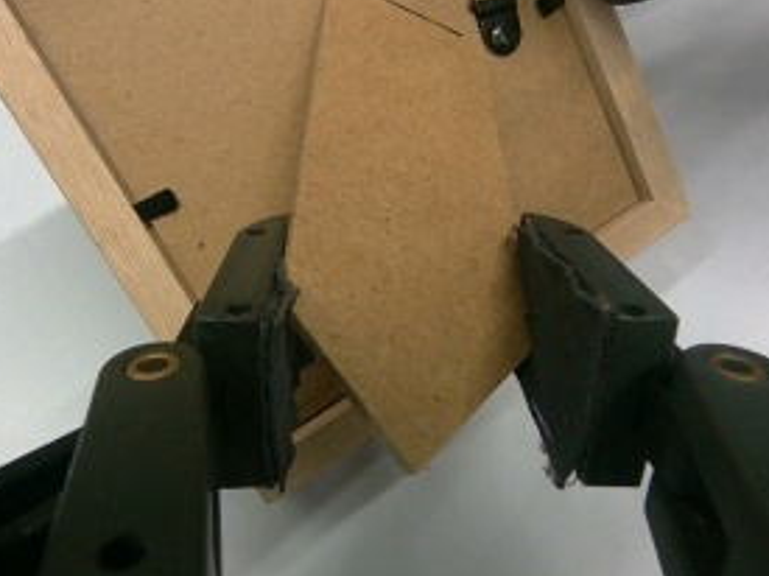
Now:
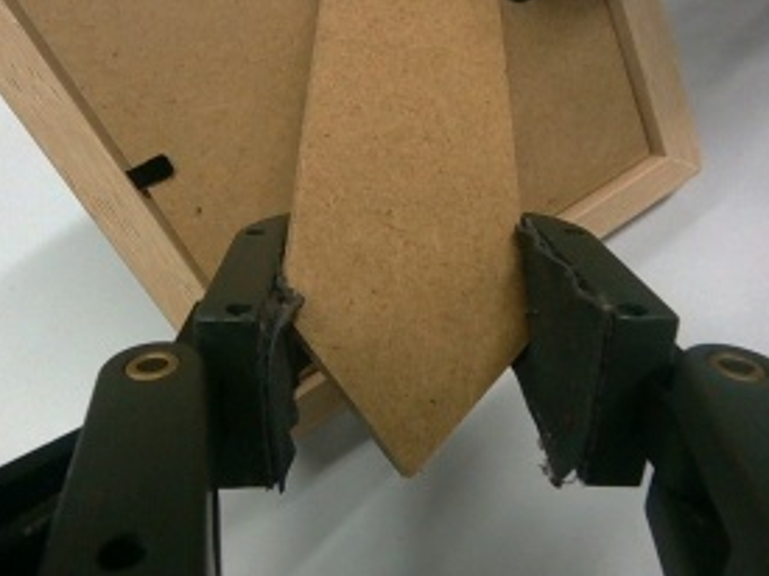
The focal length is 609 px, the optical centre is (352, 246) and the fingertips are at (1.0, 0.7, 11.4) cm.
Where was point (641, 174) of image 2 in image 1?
[631, 218]
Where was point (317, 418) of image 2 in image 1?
[311, 466]
